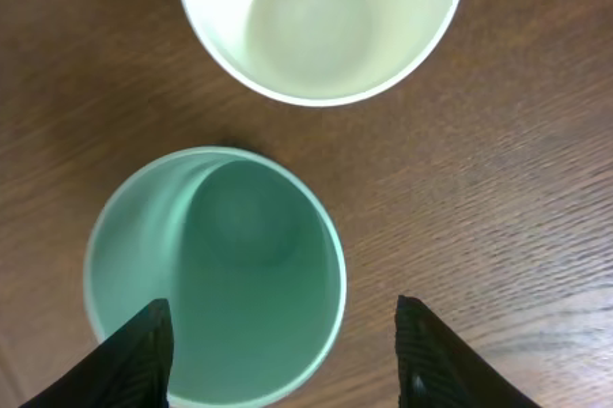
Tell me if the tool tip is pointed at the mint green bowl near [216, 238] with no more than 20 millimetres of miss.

no

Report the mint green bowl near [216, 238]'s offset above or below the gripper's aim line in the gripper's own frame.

The up/down move of the end effector in its own frame that lines it up with the mint green bowl near [216, 238] is 5.1 centimetres down.

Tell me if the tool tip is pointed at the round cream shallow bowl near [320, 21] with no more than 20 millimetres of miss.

no

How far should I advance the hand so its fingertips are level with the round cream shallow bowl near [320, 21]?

It's 13.8 centimetres.

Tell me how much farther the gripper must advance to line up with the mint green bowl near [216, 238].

The mint green bowl near [216, 238] is 10.6 centimetres ahead.

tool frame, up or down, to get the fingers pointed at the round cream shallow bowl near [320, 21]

In the tool frame, the vertical direction toward the round cream shallow bowl near [320, 21] is up.

